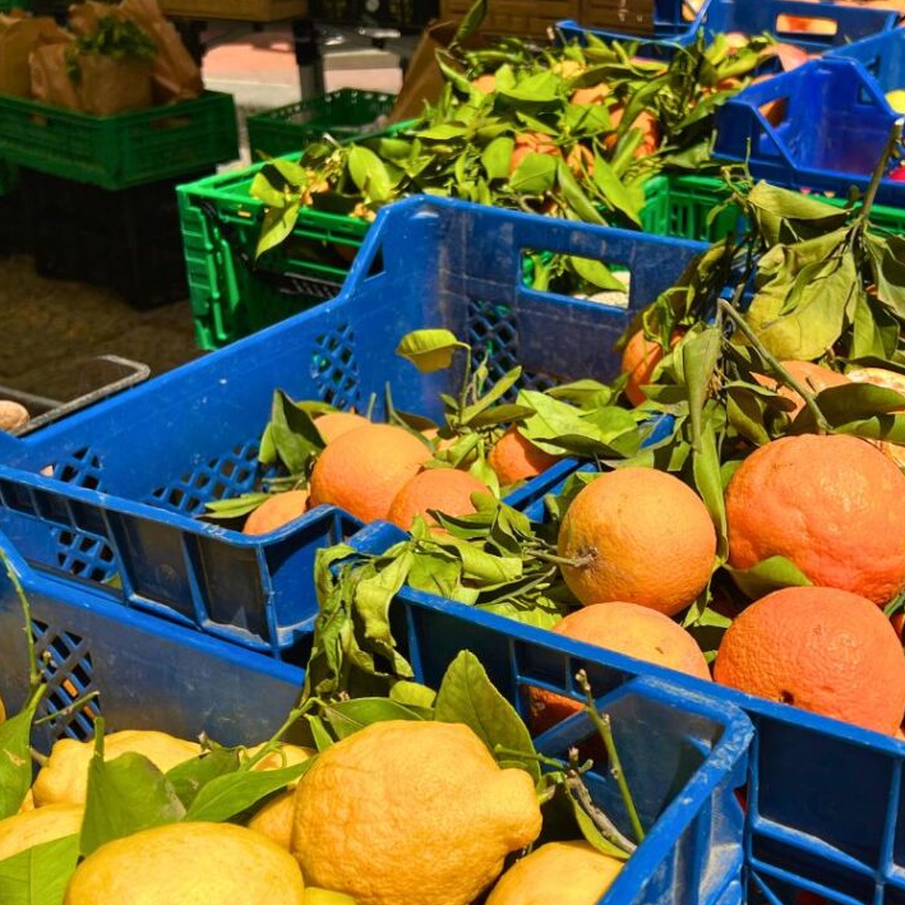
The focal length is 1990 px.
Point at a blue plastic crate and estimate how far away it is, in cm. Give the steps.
Location: (222, 415)
Endpoints: (19, 545), (687, 245)
Size in pixels = sqrt((687 - 19)^2 + (545 - 245)^2) = 732 px
Actual size ≈ 45.8 cm
Depth = focal length * actual size / size in pixels = 1990 * 45.8 / 732 = 124.5 cm
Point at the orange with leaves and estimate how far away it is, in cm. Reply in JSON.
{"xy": [818, 656], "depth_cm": 93.0}
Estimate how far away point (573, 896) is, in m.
0.885
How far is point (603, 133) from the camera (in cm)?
158.8
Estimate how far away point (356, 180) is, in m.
1.522
